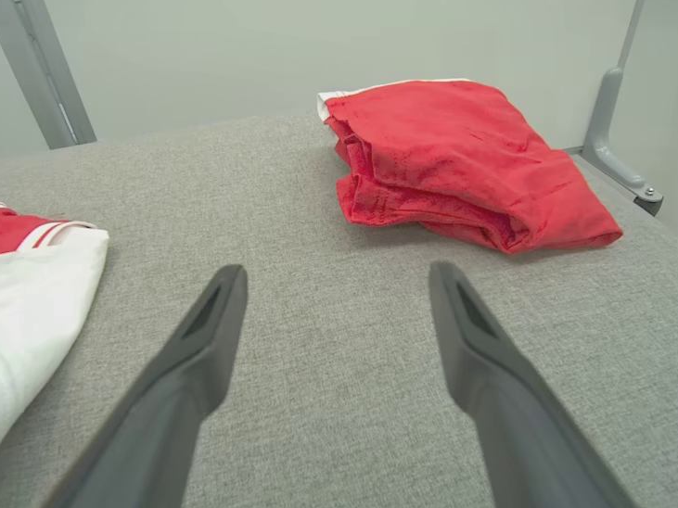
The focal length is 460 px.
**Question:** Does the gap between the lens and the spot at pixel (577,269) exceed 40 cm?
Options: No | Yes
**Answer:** No

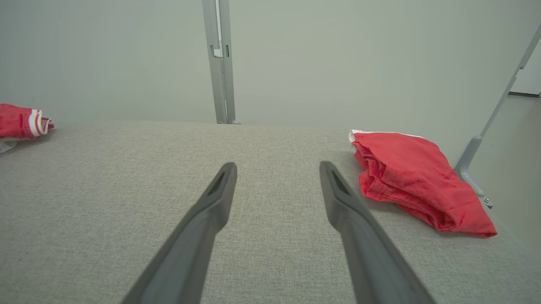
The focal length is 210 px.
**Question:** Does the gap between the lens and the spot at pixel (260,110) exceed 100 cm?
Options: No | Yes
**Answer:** No

